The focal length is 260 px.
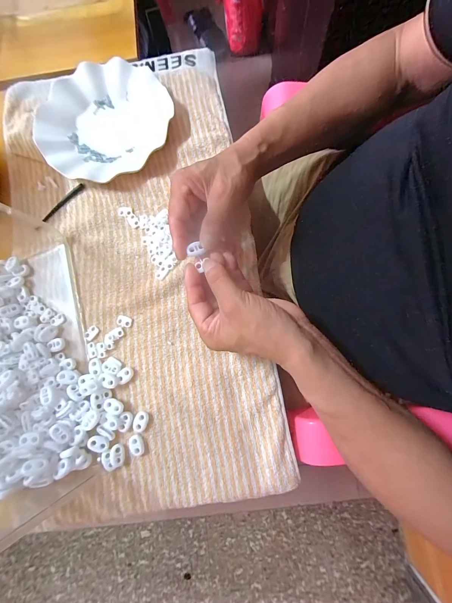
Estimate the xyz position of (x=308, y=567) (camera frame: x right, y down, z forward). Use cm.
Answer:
(21.8, 70.4, 69.2)

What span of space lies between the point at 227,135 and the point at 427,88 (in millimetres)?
232

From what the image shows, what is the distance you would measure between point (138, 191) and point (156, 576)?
3.257 feet

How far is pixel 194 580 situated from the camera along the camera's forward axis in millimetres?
712

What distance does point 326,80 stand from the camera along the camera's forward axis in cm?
29.6

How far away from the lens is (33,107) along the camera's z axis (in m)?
0.39

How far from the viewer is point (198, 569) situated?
72.2cm

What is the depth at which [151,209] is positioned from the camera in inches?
13.76

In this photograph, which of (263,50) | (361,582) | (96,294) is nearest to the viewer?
(96,294)

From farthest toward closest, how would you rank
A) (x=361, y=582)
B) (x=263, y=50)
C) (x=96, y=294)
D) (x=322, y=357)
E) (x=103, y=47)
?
(x=263, y=50)
(x=361, y=582)
(x=103, y=47)
(x=96, y=294)
(x=322, y=357)

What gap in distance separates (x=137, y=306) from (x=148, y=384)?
95mm

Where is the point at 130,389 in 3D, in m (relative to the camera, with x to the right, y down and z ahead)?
(-0.113, 0.104, 0.310)

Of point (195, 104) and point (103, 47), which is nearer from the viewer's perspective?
point (195, 104)

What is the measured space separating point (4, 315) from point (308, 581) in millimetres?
943

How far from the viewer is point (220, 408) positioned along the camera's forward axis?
301 mm

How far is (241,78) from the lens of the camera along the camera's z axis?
1.04 m

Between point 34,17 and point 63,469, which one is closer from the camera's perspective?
point 63,469

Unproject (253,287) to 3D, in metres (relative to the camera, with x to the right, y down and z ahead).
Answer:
(0.034, -0.017, 0.323)

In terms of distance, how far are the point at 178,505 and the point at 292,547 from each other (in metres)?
0.66

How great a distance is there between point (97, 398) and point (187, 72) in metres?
0.46

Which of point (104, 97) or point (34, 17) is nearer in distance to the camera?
point (104, 97)

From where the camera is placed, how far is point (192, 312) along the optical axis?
0.27m

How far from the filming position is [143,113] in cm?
36.7
